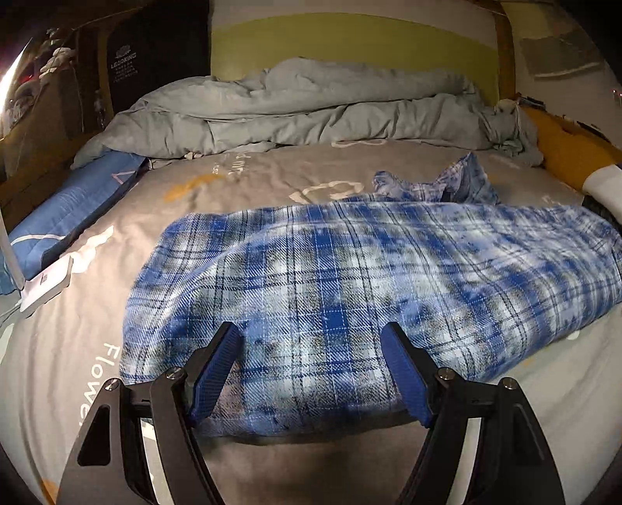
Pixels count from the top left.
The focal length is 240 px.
camera depth of point (439, 129): 57.2 centimetres
point (192, 227) vs point (209, 328) closest: point (209, 328)
farther one between point (378, 413) and point (299, 264): point (299, 264)
